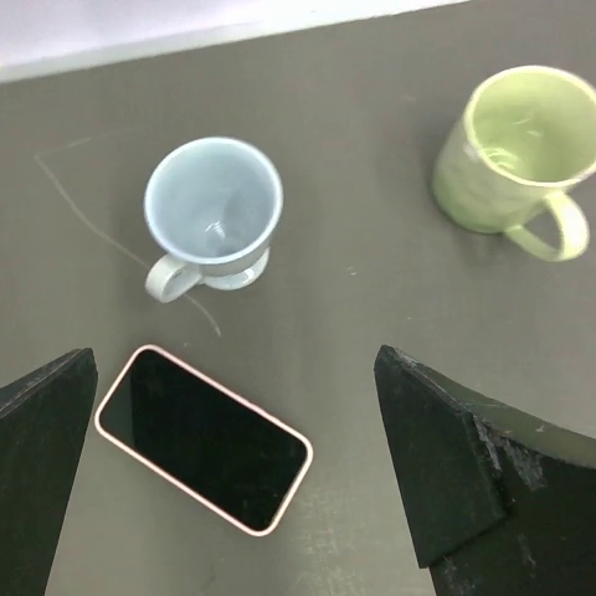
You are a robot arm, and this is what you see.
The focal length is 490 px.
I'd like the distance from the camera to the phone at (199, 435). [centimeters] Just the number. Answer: 35
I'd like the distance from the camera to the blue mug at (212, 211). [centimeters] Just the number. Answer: 37
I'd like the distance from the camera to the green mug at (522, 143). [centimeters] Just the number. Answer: 35
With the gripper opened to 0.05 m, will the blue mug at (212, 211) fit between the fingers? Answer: No
